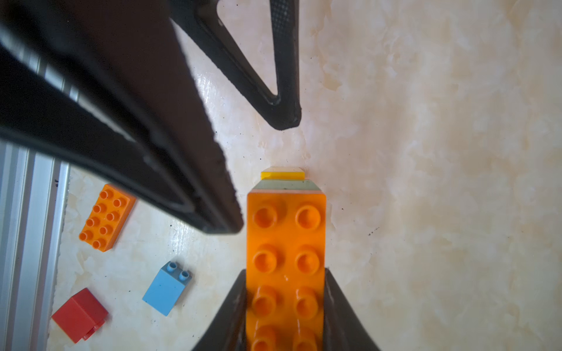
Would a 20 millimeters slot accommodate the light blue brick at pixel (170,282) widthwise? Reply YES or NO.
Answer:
NO
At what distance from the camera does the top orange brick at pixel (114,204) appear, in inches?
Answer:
8.3 inches
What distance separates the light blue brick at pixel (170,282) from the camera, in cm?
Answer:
21.0 centimeters
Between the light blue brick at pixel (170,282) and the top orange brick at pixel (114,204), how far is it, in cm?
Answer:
9.9 centimeters
